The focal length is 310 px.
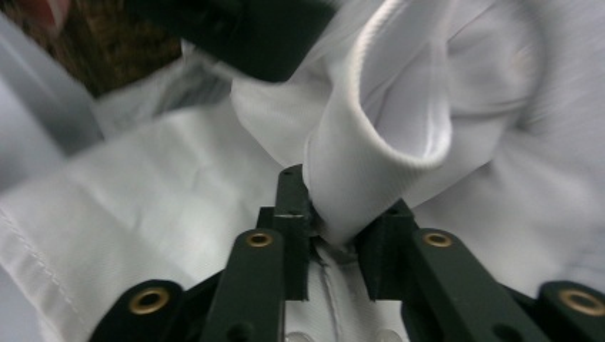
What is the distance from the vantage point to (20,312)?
9.5cm

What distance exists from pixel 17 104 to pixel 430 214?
0.246 metres

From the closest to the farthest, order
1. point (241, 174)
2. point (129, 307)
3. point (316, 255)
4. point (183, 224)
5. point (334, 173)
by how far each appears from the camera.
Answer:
point (129, 307) < point (334, 173) < point (316, 255) < point (183, 224) < point (241, 174)

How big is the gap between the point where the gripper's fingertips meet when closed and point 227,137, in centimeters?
8.2

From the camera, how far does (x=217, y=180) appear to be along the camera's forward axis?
0.519 ft

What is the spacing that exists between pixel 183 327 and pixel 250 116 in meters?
0.120

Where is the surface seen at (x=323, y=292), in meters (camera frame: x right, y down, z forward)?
(0.006, 0.036, 0.092)

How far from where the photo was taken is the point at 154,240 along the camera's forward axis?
12.6cm

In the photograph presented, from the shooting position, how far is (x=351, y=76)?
64mm

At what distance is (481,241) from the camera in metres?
0.152

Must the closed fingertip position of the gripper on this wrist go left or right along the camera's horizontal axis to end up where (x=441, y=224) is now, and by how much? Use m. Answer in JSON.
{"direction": "right", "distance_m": 0.065}

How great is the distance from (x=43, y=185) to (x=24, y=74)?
0.369 feet

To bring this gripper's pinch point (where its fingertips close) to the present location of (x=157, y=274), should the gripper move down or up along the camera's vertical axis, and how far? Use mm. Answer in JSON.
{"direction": "down", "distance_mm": 32}

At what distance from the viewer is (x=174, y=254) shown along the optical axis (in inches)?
4.79

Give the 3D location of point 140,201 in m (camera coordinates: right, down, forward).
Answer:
(-0.074, 0.014, 0.142)

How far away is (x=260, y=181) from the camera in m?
0.160

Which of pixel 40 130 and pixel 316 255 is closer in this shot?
pixel 316 255

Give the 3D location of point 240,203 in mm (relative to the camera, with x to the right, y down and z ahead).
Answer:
(-29, 16, 148)

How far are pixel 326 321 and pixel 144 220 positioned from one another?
90 millimetres

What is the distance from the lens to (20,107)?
181 mm

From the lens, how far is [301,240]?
77 mm

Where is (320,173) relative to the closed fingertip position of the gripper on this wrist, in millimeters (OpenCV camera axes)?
(-4, -6, -30)

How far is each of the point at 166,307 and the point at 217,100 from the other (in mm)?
149

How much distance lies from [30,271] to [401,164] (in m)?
0.123

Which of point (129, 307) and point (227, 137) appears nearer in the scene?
point (129, 307)

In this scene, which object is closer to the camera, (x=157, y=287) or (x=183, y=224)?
(x=157, y=287)

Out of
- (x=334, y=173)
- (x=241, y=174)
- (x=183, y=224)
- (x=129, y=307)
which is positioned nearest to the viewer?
(x=129, y=307)
